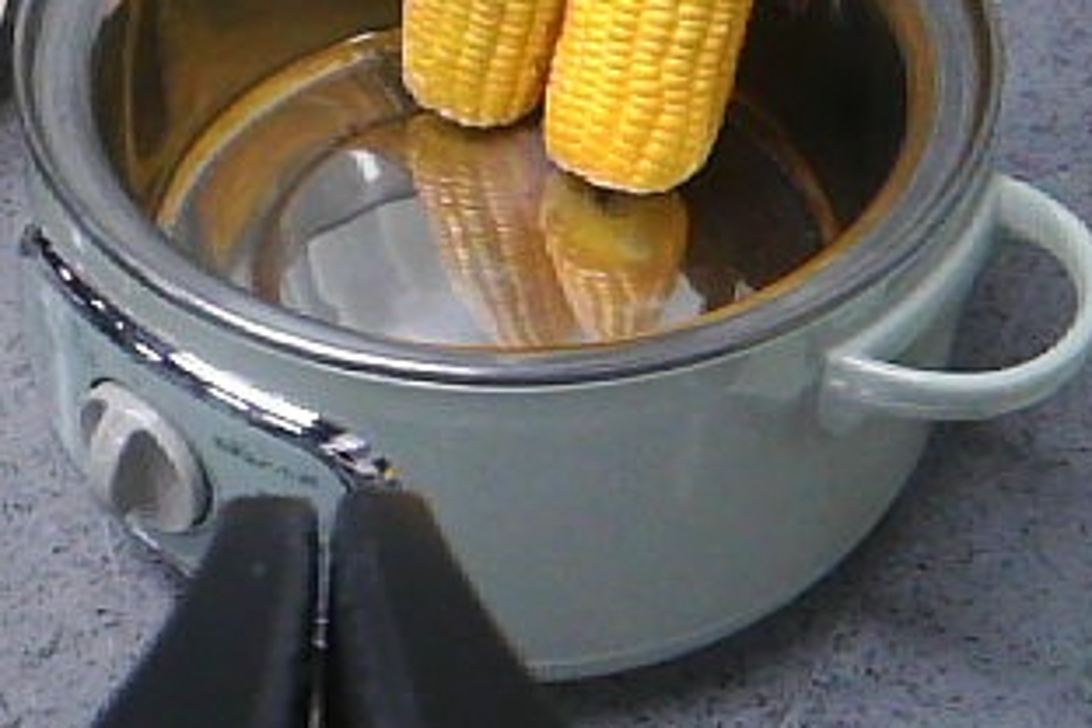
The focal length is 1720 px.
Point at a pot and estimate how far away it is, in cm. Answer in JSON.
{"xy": [722, 330], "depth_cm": 35.0}
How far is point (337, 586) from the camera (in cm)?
10.0
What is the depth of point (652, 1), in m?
0.449
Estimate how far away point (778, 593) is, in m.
0.412
